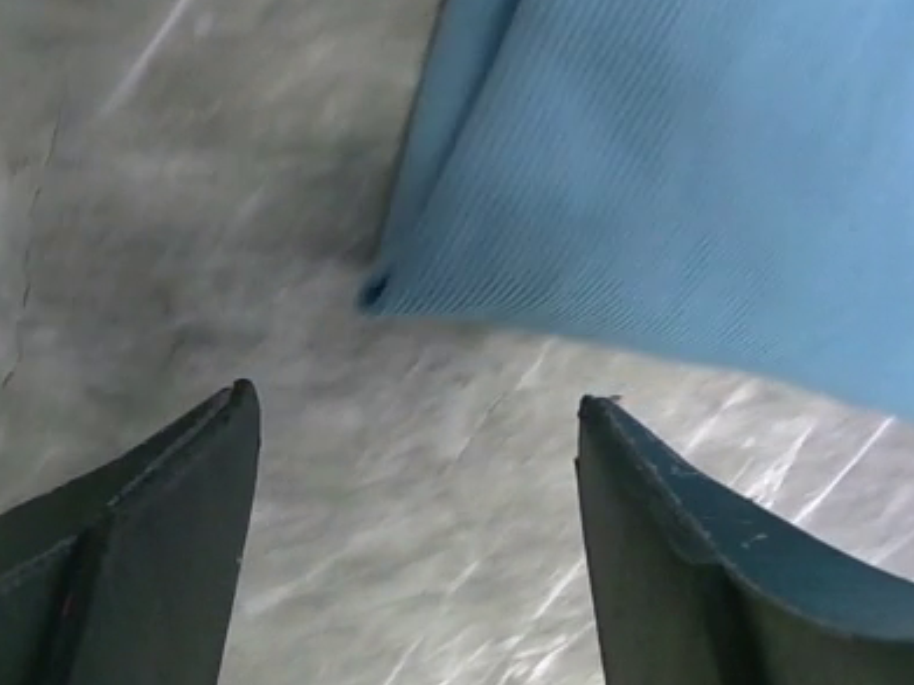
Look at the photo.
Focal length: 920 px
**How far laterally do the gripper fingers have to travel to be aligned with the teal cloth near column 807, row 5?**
right 7.5 centimetres

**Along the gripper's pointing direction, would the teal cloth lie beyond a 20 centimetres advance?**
no

